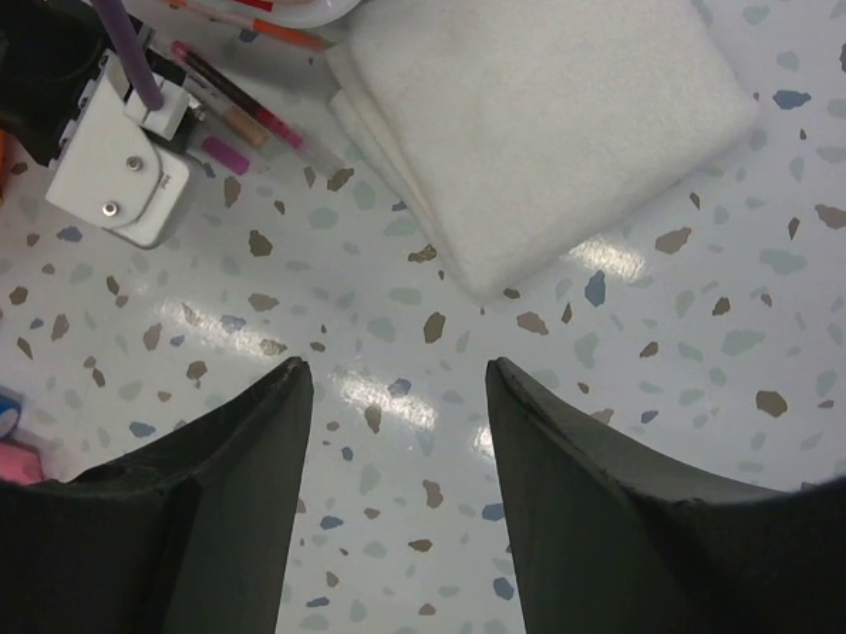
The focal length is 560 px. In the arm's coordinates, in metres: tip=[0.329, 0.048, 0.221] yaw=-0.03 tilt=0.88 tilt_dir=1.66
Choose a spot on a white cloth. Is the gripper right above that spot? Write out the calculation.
White cloth: pixel (528, 93)
Spot straight below the gripper: (447, 326)
Error right in the image ≈ 0.047 m
Error up in the image ≈ 0.133 m
Image right, in the arm's axes = (cos(yaw), sin(yaw)) = (cos(-0.03), sin(-0.03)) = (1.000, -0.030)
Image up, in the arm's axes = (-sin(yaw), cos(yaw)) = (0.030, 1.000)
Move = error right · image right + error up · image up = 0.047 · (1.000, -0.030) + 0.133 · (0.030, 1.000) = (0.051, 0.132) m
New position = tip + move = (0.329, 0.048) + (0.051, 0.132) = (0.380, 0.180) m
Distance to move = √(0.051² + 0.132²) = 0.142 m
Lined up (within 0.02 m)? 0.142 ≥ 0.02, so no
